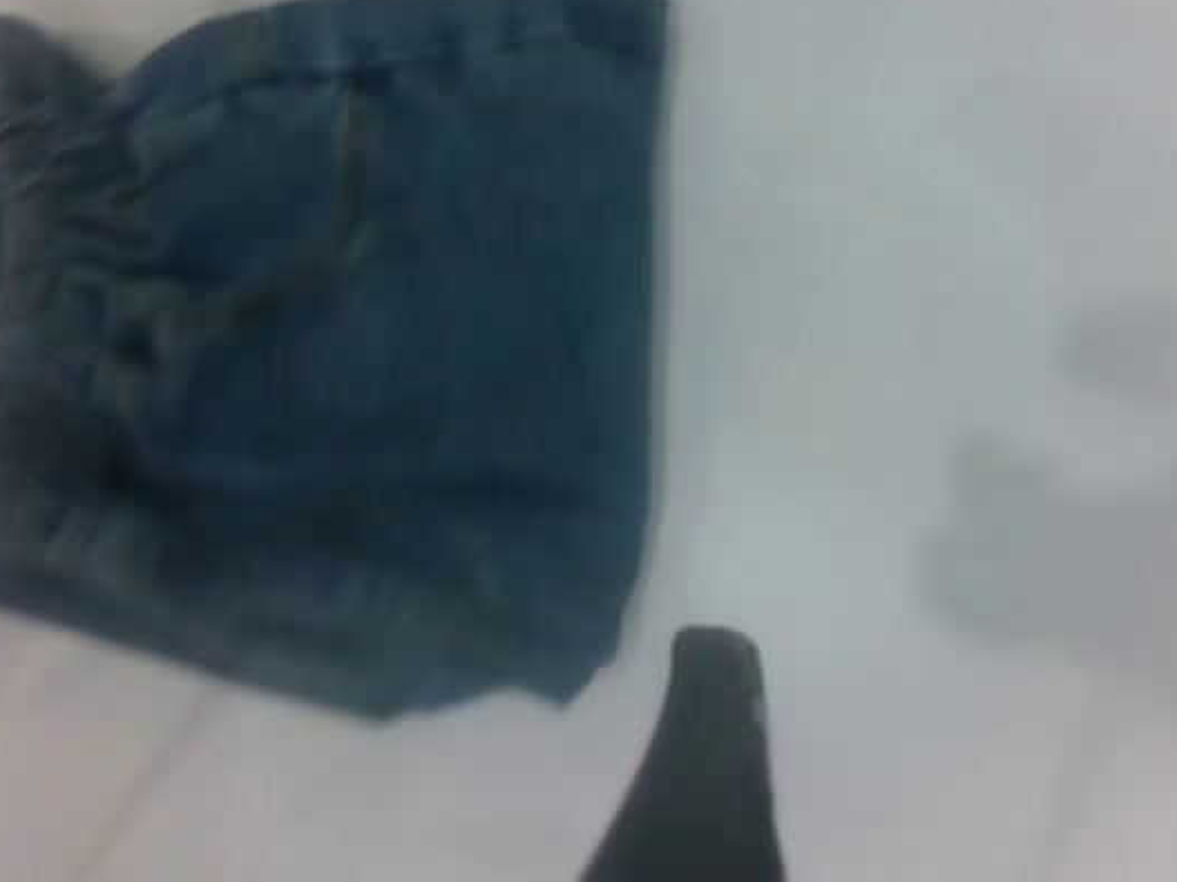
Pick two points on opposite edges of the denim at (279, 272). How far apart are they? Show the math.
Real size ≈ 24.0 cm
Endpoints: (265, 687), (289, 2)
Size in the image = √((289 - 265)² + (687 - 2)²) = 685 px
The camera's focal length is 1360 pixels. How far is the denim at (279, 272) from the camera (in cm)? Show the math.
Depth = focal length · real size / size in the image = 1360 · 24.0 / 685 = 47.6 cm
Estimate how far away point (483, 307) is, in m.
0.44
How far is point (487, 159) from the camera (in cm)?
44.7
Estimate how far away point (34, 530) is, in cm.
48.1
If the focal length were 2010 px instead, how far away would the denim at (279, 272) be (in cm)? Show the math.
Depth = focal length · real size / size in the image = 2010 · 24.0 / 685 = 70.4 cm
